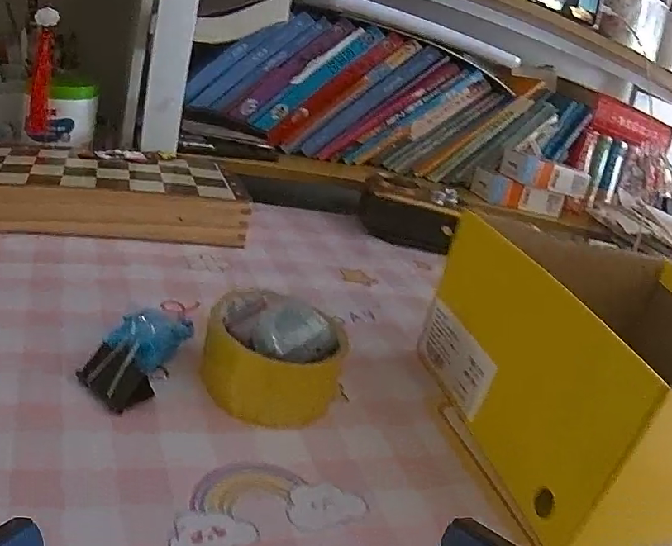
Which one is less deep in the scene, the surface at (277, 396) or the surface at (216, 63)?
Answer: The surface at (277, 396).
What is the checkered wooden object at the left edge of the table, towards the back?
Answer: It is a wooden chessboard box.
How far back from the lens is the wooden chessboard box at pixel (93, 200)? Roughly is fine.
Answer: Approximately 20 inches.
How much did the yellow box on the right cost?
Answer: Can't tell from the photo.
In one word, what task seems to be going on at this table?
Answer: Tidying
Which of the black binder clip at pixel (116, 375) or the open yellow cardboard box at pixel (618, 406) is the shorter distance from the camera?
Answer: The open yellow cardboard box.
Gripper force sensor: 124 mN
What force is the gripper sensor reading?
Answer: The gripper force sensor reads 124 mN.
